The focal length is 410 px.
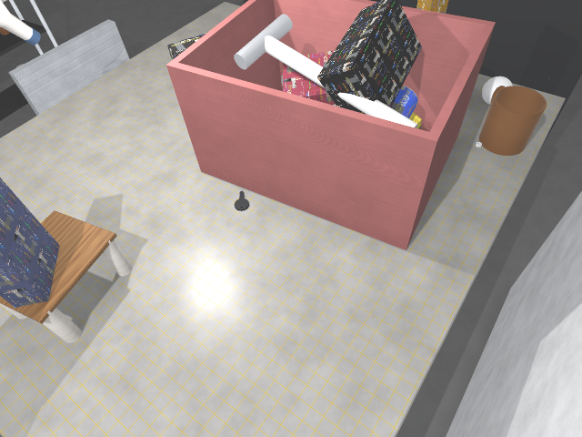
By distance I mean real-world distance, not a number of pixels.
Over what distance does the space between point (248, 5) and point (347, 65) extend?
269mm

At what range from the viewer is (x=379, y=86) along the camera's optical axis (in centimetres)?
58.3

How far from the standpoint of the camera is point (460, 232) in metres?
0.651

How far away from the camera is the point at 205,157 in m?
0.728

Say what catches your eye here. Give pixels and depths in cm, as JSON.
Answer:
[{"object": "mug", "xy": [510, 126], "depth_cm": 70.4}, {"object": "hammer", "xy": [306, 67], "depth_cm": 60.4}, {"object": "box", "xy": [372, 55], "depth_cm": 57.2}]

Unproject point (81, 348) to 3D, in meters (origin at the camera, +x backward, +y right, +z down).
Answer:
(-0.568, -0.292, 0.181)

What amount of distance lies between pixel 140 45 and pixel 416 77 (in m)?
2.246

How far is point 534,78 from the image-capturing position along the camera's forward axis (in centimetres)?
108.1

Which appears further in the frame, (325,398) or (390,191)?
(390,191)

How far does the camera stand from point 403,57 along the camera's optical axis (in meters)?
0.625

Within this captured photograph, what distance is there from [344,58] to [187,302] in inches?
16.39

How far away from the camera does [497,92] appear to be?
723 millimetres

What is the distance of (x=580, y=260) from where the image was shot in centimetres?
65.6

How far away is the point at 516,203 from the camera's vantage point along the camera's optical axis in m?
1.553

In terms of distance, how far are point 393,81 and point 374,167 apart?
0.157 m

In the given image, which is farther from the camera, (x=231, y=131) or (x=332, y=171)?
(x=231, y=131)

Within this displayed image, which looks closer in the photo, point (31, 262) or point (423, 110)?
point (31, 262)

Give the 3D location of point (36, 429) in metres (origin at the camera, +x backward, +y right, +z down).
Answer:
(-0.506, -0.315, 0.261)
